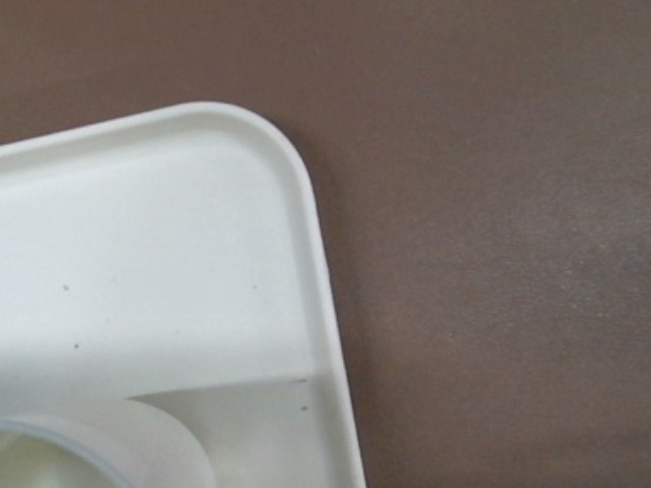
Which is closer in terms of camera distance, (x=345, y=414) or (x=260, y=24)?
(x=345, y=414)

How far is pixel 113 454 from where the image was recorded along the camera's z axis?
0.388ft

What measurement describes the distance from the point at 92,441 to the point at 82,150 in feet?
0.363

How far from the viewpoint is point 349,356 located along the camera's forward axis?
0.195 metres

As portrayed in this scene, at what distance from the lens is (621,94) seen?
0.670ft

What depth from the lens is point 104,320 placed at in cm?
19.6

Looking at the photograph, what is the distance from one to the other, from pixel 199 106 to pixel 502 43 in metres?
0.092

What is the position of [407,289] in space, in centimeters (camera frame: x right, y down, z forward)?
(2.3, 1.4, 19.8)

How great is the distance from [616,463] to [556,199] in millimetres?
76

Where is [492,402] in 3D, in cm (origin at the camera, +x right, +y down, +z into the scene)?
(4.7, 4.6, 19.3)

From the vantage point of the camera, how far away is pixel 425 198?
0.201 meters

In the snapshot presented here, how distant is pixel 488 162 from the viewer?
0.202 metres

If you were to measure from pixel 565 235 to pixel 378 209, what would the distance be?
5.4cm

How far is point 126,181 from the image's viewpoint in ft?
0.659

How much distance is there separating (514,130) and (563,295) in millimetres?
50

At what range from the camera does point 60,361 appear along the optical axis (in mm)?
195

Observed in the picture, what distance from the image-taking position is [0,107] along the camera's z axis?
0.685ft

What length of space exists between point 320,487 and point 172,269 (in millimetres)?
78

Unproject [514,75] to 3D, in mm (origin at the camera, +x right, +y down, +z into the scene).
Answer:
(55, -49, 206)
